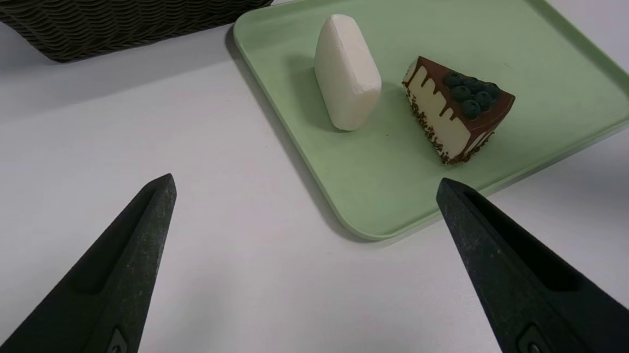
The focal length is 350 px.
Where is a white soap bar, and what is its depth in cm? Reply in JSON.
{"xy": [347, 74], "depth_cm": 27.6}
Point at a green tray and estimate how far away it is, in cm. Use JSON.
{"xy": [505, 40], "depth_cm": 40.1}
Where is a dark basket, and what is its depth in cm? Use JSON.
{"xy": [74, 28], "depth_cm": 28.7}
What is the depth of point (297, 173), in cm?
29.9
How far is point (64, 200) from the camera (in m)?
0.268
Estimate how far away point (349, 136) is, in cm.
31.8
